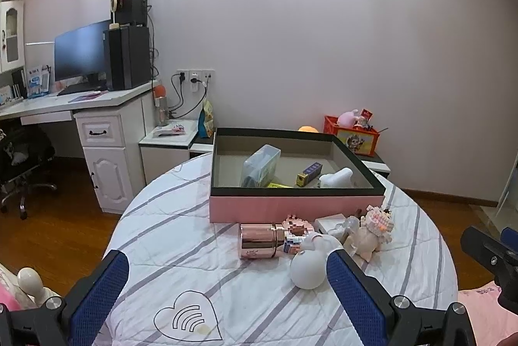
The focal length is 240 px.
(1) Would the rose-gold cylinder go between two walls 20 mm apart?
Solution: no
(2) Depth check: which is nearer the camera, the pink box or the rose-gold cylinder?
Solution: the rose-gold cylinder
(3) what is distance between the rose-gold cylinder at pixel (258, 239) and the pink box at pixel (232, 204)
Solution: approx. 73 mm
